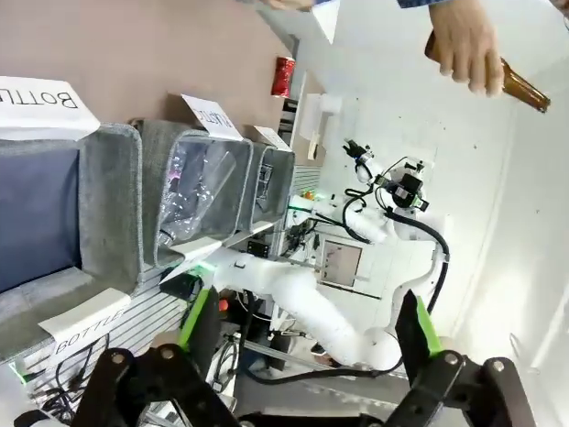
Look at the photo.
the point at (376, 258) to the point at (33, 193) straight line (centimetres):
304.0
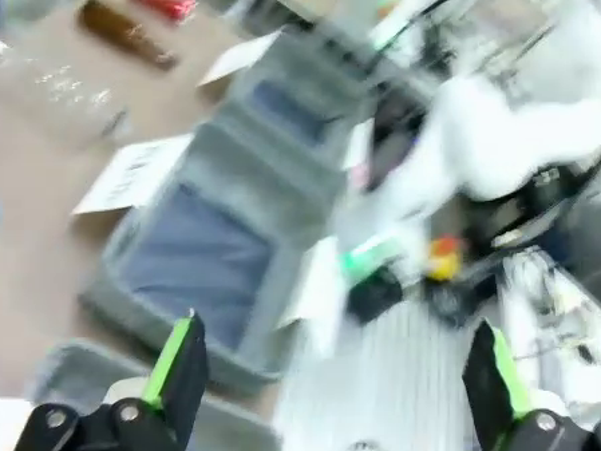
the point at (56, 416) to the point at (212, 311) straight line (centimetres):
47.5
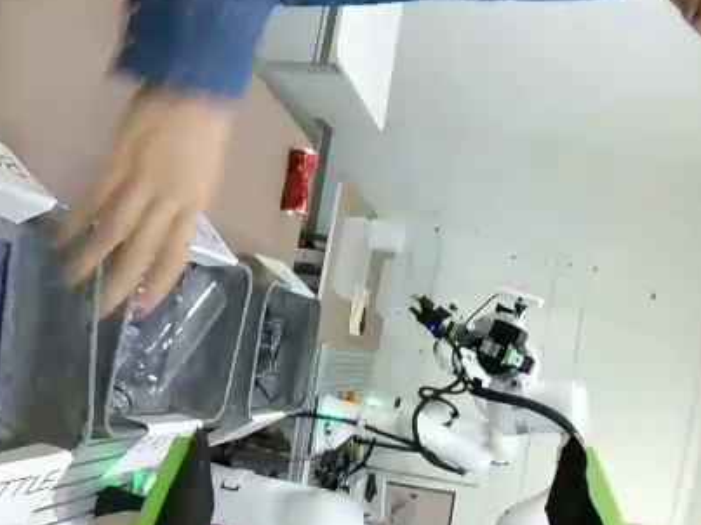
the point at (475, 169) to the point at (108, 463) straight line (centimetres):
280.6
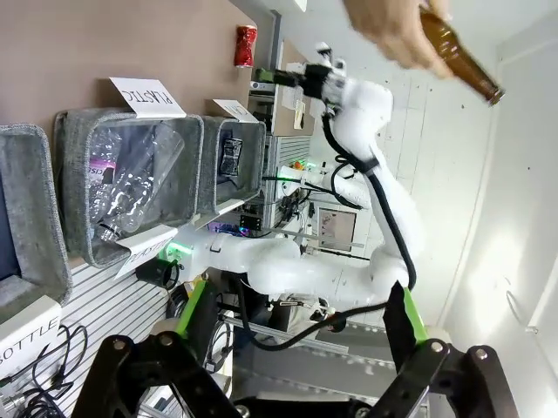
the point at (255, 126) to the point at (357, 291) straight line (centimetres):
54.2
